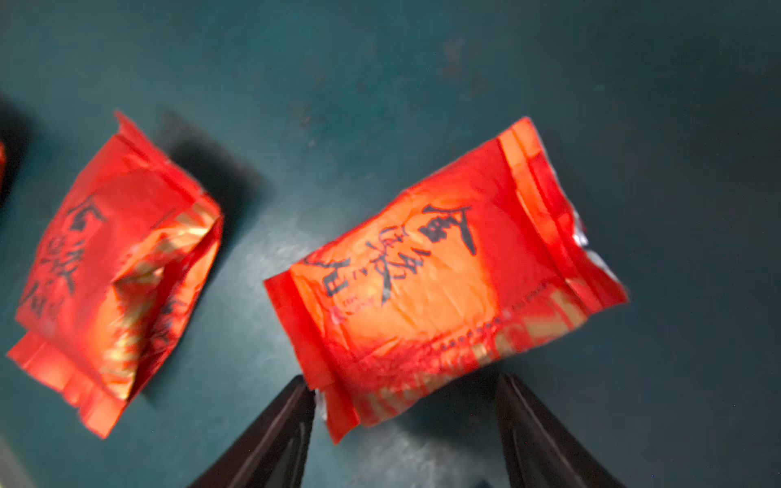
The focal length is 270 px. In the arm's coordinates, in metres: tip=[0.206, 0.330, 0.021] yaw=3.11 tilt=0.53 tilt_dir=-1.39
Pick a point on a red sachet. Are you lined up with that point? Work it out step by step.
Red sachet: pixel (410, 283)
Going straight down, the gripper lands at: (399, 393)
Error right in the image ≈ 0.005 m
Error up in the image ≈ 0.037 m
Image right, in the arm's axes = (cos(yaw), sin(yaw)) = (cos(3.11), sin(3.11)) = (-1.000, 0.032)
Image up, in the arm's axes = (-sin(yaw), cos(yaw)) = (-0.032, -1.000)
Move = error right × image right + error up × image up = 0.005 × (-1.000, 0.032) + 0.037 × (-0.032, -1.000) = (-0.006, -0.037) m
Goal = tip + move = (0.206, 0.330) + (-0.006, -0.037) = (0.200, 0.293) m
Distance to move = √((-0.006)² + (-0.037)²) = 0.037 m
Lined up (within 0.02 m)? 0.037 ≥ 0.02, so no
